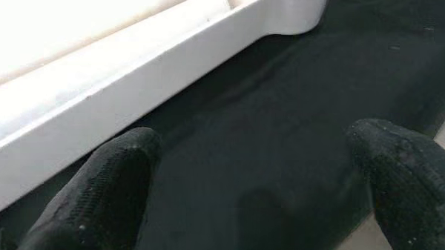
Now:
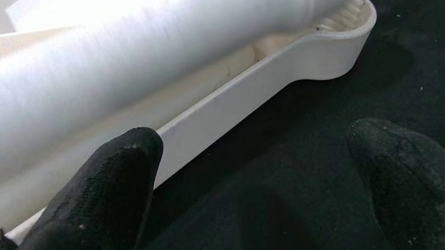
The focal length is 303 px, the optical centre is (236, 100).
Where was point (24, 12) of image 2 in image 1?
out of view
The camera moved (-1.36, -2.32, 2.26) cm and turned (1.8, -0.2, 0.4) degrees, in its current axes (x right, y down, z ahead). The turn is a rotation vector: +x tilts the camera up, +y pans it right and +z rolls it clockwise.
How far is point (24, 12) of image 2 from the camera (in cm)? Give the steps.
Same point in image 1: out of view, so can't triangulate
Estimated depth ≈ 22.2 cm
